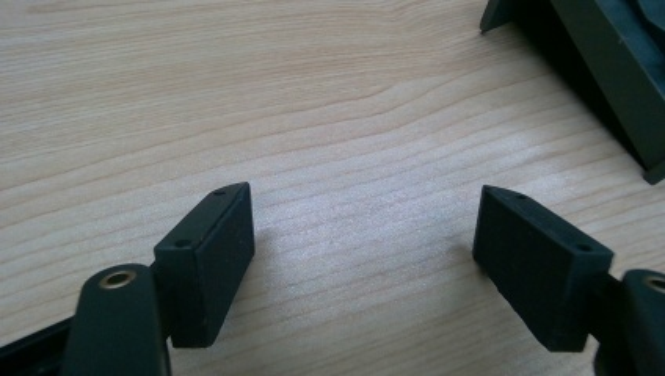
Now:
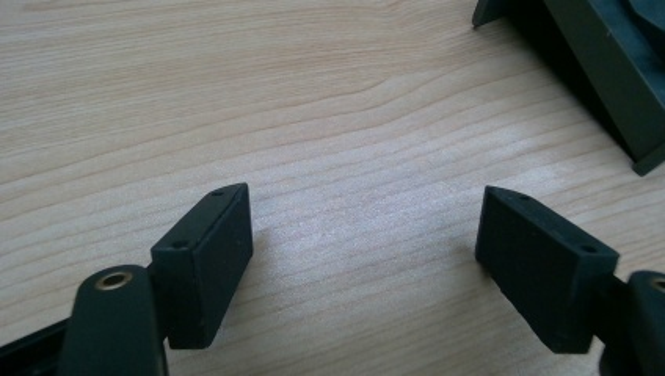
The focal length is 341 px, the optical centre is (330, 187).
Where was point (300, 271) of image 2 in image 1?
[307, 280]
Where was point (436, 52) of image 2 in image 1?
[444, 57]
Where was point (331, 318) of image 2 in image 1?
[339, 328]
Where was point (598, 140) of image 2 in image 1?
[608, 147]
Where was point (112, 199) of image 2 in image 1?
[117, 205]
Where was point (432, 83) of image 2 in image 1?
[439, 89]
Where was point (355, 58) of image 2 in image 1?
[362, 63]
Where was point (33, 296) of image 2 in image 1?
[38, 304]
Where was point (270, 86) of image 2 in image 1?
[277, 91]
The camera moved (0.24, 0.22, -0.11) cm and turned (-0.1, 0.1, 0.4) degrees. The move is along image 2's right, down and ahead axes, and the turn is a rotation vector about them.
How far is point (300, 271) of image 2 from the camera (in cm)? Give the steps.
Same point in image 1: (307, 280)
Lens distortion: small
Without the rotation = (307, 280) rotated by (0.1, -0.1, -0.4) degrees = (307, 280)
Disparity in y = 280 − 271 = 9 px, too small to triangulate
Depth ≈ 10.3 cm
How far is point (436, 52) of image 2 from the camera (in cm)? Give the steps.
Same point in image 1: (444, 57)
Lens distortion: small
Without the rotation = (444, 57) rotated by (0.1, -0.1, -0.4) degrees = (443, 56)
Disparity in x = 443 − 436 = 7 px, too small to triangulate
Depth ≈ 15.0 cm
